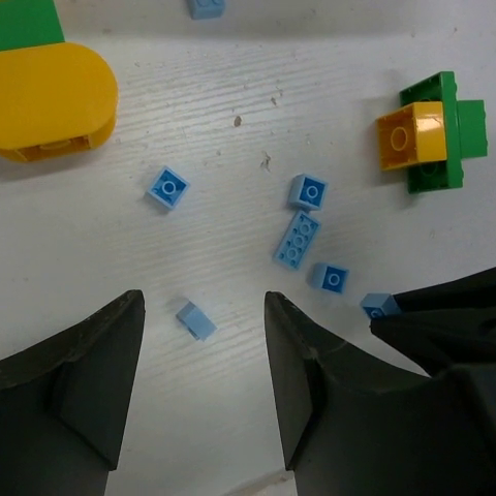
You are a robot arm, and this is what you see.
Tapping the green block at <9, 25> on its left side as the camera sees it: will that move the green block at <9, 25> away from the tiny light blue brick at <308, 190>? Answer: no
Coming at the green block at <9, 25> from the side opposite the tiny light blue brick at <308, 190>: is that the right or left in the camera image? Answer: left
With image rows numbered from the top starting at zero, is the row number of the green block at <9, 25> smaller than that of the tiny light blue brick at <308, 190>? Answer: yes
